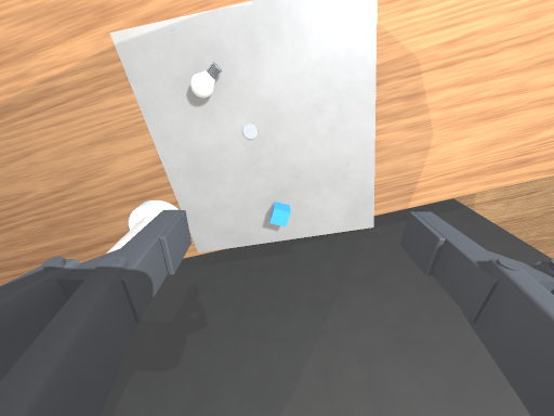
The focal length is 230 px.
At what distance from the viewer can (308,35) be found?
28.3 cm

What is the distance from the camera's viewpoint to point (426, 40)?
28.6 centimetres

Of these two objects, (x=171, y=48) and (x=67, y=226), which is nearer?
(x=171, y=48)

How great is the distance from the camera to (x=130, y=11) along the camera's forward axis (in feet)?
0.896

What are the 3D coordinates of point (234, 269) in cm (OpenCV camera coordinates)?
(-16.4, 23.5, 89.8)

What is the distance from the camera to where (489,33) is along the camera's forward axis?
0.283 m

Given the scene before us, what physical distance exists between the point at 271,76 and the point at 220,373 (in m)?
0.635

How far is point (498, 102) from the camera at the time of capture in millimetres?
317

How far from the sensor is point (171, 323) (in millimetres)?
740

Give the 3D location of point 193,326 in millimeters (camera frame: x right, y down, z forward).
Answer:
(-253, 358, 706)

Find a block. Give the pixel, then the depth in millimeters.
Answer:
(280, 213), 363 millimeters

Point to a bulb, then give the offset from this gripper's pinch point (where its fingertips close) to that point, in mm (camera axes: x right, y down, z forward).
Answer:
(205, 81), offset (-96, -161, 179)

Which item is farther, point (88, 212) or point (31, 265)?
point (31, 265)

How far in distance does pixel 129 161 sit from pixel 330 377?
0.560 metres

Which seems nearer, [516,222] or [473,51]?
[473,51]

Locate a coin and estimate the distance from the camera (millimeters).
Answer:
(250, 131), 331 millimeters

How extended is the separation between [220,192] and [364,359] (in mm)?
468

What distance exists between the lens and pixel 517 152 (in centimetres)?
34.7

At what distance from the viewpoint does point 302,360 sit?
538 millimetres

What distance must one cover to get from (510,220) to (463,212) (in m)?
0.940
